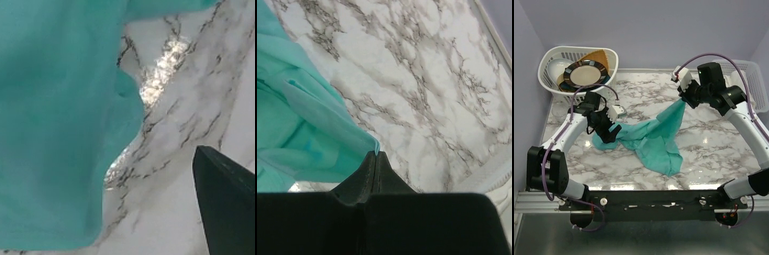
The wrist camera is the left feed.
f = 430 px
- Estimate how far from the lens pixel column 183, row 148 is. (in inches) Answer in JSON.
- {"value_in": 10.0}
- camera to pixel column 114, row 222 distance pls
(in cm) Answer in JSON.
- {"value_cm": 26.4}
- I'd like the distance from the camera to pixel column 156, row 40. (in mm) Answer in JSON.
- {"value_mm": 229}
